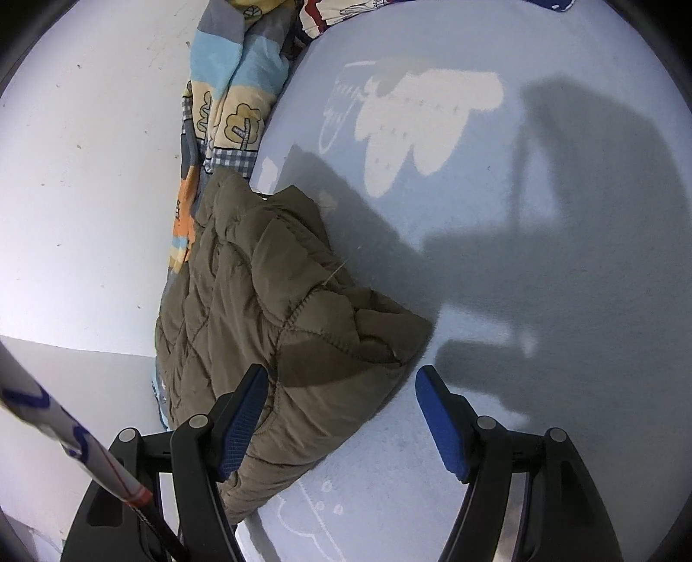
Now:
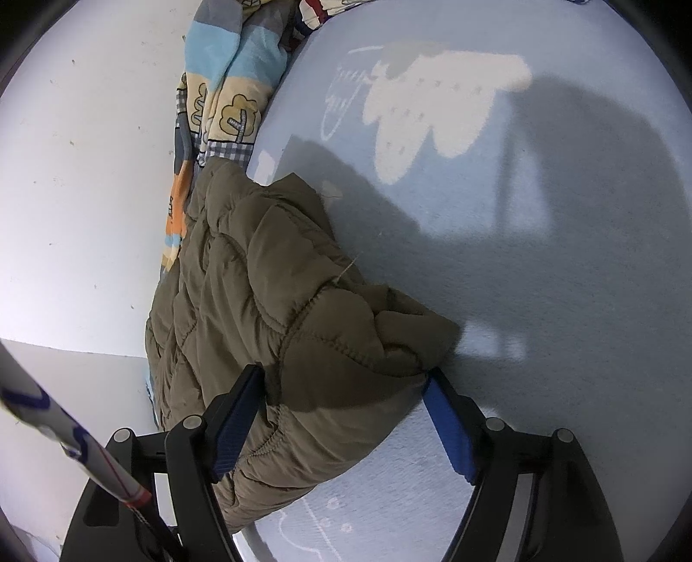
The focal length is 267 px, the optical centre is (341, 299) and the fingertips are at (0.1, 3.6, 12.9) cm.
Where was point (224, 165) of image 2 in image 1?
[230, 177]
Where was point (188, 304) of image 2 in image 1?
[199, 304]
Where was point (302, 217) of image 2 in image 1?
[300, 227]
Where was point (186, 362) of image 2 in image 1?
[197, 355]
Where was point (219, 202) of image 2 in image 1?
[227, 213]
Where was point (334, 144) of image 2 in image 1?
[331, 156]
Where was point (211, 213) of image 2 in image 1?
[219, 223]
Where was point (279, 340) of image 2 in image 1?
[277, 332]
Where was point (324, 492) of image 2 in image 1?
[319, 476]
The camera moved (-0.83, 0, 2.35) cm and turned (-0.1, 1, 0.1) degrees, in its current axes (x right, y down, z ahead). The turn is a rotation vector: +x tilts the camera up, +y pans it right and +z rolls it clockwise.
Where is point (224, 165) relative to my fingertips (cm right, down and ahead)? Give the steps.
Match in image 1: (230, 177)
Lens distortion: too large to triangulate
Depth by eye ≈ 18.6 cm
Right of the camera ≈ -9.7 cm
Down from the camera ≈ -11.1 cm
Offset = (right, down, depth) - fingertips = (-9.7, -11.1, 18.6) - (0.1, 3.6, 12.9) = (-9.8, -14.7, 5.7) cm
Between the fingers? no
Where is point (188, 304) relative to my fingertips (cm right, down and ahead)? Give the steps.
Match in image 1: (199, 304)
Lens distortion: too large to triangulate
Depth by eye ≈ 16.8 cm
Right of the camera ≈ -10.9 cm
Down from the camera ≈ 0.4 cm
Offset = (right, down, depth) - fingertips = (-10.9, 0.4, 16.8) - (0.1, 3.6, 12.9) = (-11.0, -3.2, 3.9) cm
Between the fingers? no
